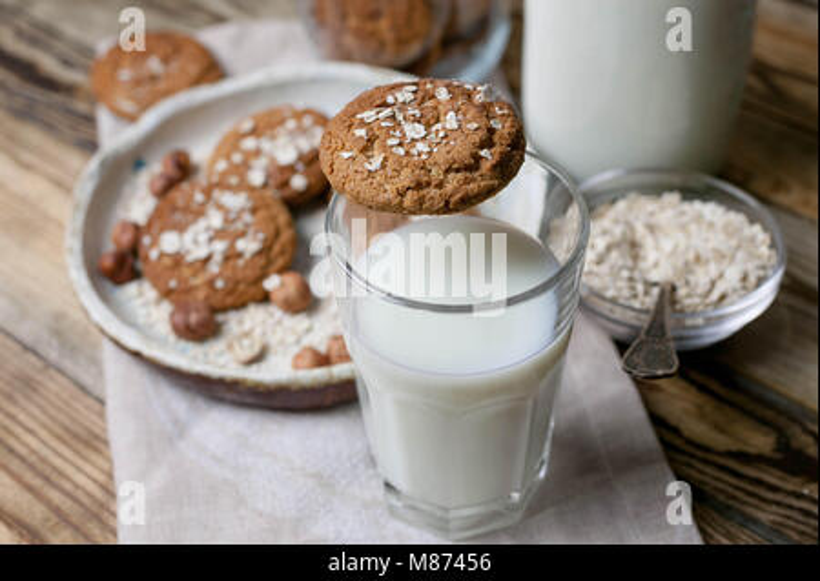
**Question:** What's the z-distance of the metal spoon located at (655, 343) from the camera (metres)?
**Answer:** 0.625 metres.

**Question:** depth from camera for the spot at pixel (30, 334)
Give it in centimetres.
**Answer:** 69.6 centimetres.

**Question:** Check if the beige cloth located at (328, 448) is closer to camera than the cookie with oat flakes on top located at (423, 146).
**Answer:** No.

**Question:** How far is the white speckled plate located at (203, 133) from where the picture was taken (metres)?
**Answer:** 0.775 metres.

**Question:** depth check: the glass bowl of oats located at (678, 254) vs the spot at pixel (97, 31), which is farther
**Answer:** The spot at pixel (97, 31).

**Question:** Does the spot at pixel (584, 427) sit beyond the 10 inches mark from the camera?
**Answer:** Yes.

